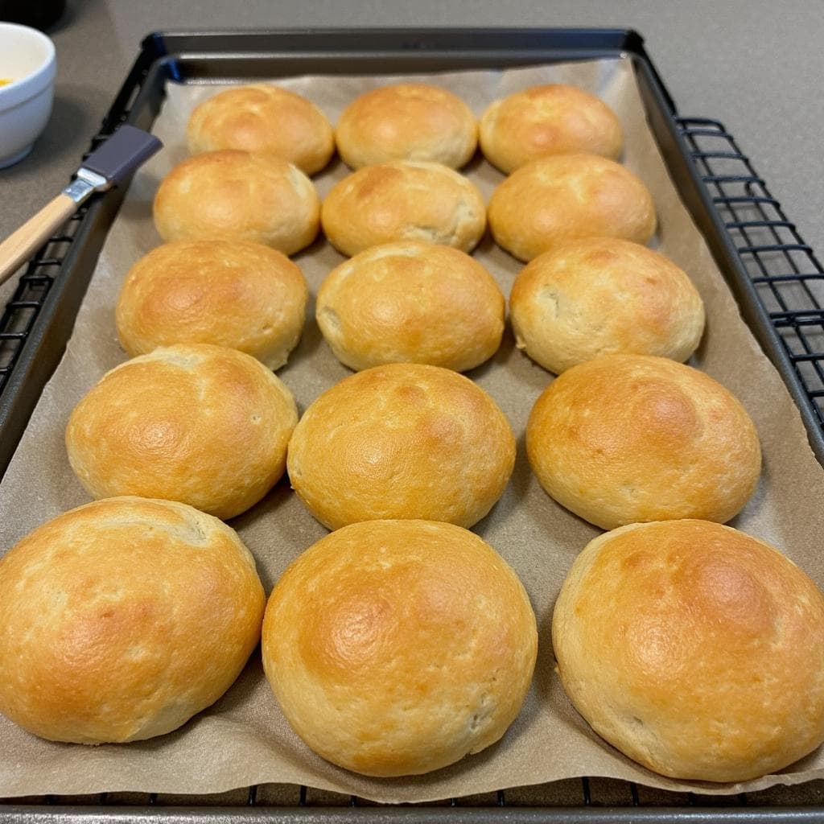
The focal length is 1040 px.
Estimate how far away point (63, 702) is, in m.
0.341
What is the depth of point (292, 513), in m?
0.436
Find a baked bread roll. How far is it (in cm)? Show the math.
Position in the image: (398, 647)
Edges: (265, 654), (537, 637)
Size in the image = √((537 - 265)² + (654 - 637)²) = 273 px
Actual size ≈ 9.0 cm
Depth = focal length · actual size / size in the image = 1040 · 9.0 / 273 = 34.3 cm
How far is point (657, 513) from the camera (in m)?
0.402
